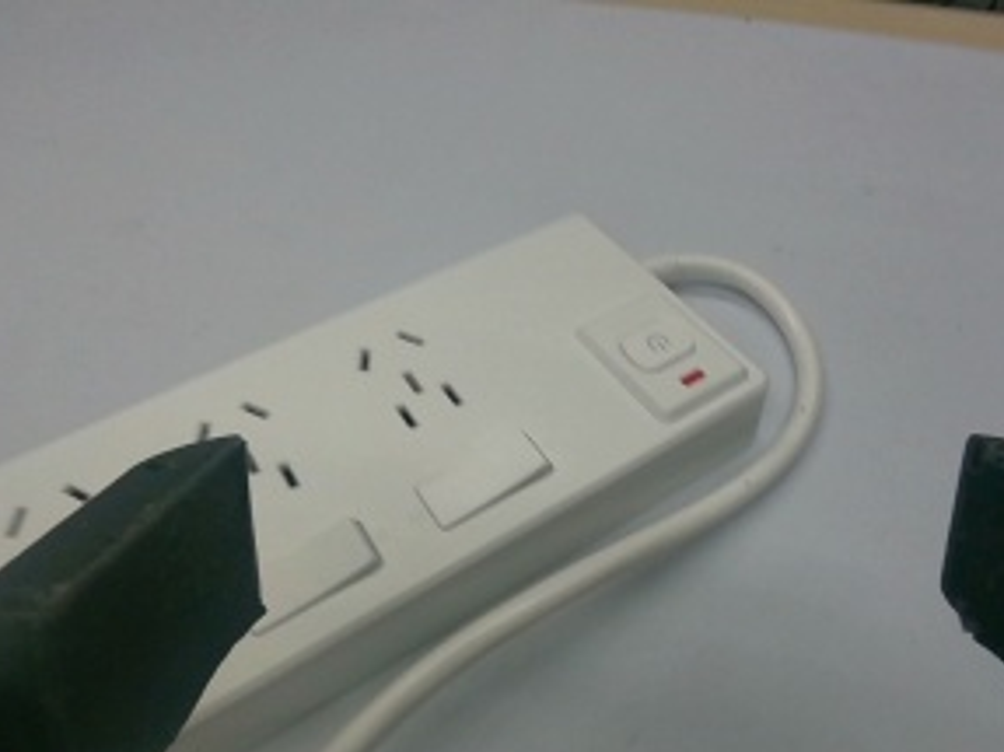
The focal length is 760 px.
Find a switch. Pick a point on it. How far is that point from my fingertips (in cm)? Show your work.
Where the fingertips would meet: at (587, 463), depth ≈ 11.2 cm
Switch: at (498, 463), depth ≈ 17.8 cm
Ahead = object depth - fingertip depth = 17.8 - 11.2 = 6.6 cm
Right of the fingertips ≈ -1.5 cm
Down from the fingertips ≈ 0.4 cm
Total distance = √(ahead² + right² + down²) = √(6.6² + (-1.5)² + 0.4²) = 6.8 cm
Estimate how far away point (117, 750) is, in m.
0.067
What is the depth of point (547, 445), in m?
0.182
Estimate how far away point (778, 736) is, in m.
0.162
